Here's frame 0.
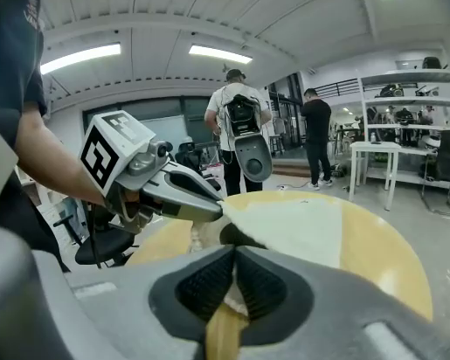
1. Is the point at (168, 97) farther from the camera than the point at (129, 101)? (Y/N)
Y.
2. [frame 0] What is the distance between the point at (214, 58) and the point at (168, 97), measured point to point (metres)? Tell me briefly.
About 1.68 m apart.
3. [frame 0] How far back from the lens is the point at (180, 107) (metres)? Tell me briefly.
Around 3.48 m.
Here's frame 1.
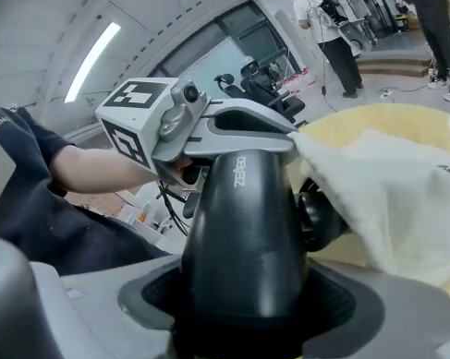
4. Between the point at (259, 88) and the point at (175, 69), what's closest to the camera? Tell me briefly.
The point at (259, 88) is in front.
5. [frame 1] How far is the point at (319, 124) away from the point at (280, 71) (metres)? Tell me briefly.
It comes to 3.69 m.
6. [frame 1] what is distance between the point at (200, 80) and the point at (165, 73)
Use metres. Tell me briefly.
I get 0.92 m.
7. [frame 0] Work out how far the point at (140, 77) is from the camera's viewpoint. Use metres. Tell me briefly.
I'd say 2.34 m.
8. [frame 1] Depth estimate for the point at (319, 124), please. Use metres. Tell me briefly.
Depth: 0.33 m.
